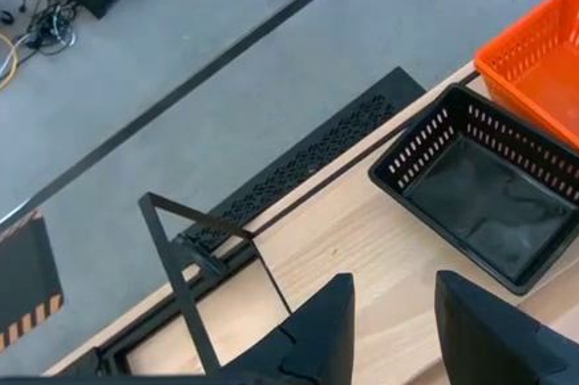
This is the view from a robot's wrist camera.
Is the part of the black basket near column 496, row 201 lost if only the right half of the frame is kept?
no
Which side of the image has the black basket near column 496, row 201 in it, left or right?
right
